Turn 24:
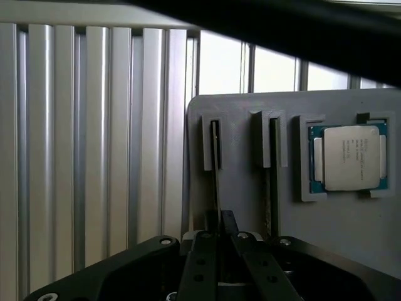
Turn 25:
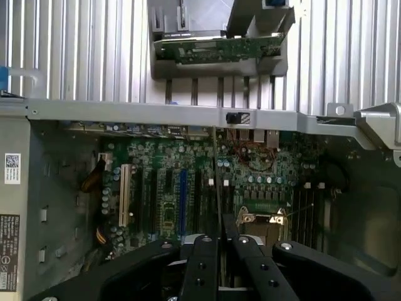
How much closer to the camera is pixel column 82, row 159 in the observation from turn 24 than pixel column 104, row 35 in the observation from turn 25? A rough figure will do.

7 in.

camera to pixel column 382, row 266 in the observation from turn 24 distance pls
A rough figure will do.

Roughly 7 in.

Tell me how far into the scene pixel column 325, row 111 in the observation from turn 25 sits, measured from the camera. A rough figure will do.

Roughly 15 in.

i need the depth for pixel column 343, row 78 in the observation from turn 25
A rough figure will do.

Roughly 15 in.

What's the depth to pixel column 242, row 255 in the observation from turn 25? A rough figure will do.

Roughly 4 in.

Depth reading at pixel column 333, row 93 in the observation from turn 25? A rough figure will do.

Roughly 15 in.

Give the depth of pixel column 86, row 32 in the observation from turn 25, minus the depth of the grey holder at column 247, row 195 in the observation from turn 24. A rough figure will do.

7 in.

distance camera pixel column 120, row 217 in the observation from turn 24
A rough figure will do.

Roughly 7 in.

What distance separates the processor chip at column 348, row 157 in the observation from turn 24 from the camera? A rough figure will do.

Roughly 6 in.

